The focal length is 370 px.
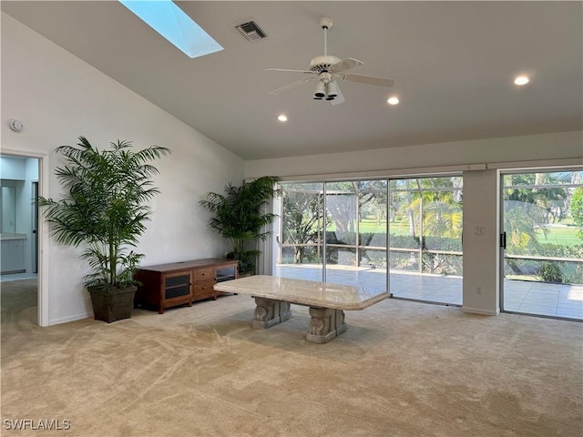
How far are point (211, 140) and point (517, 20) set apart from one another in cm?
490

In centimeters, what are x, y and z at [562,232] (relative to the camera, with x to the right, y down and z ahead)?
(368, 19, 505)

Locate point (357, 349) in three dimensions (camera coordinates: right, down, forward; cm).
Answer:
(66, 130, 371)

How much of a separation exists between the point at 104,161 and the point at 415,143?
4.31 metres

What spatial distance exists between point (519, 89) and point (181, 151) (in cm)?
478

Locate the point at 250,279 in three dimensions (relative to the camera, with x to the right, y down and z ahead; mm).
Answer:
(-523, 793, 4801)

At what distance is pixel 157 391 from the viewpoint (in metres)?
2.78

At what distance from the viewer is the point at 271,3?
3.30 meters

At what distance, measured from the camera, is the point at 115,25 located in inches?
157

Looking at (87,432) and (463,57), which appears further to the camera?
(463,57)

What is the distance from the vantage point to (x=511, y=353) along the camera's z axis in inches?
143

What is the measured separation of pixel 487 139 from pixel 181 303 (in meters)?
4.86

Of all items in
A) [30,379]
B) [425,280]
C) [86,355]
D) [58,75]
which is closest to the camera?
[30,379]

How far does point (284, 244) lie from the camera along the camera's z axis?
739cm

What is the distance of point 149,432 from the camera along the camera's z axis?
2242mm

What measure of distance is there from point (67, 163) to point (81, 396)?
3.06 m

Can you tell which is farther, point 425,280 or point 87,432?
point 425,280

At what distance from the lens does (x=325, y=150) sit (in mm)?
6387

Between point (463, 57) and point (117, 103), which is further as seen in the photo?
point (117, 103)

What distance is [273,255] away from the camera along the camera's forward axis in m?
7.27

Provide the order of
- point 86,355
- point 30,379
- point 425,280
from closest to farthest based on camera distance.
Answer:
point 30,379 → point 86,355 → point 425,280

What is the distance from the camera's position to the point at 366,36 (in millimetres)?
3564

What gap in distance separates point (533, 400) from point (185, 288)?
13.9 ft
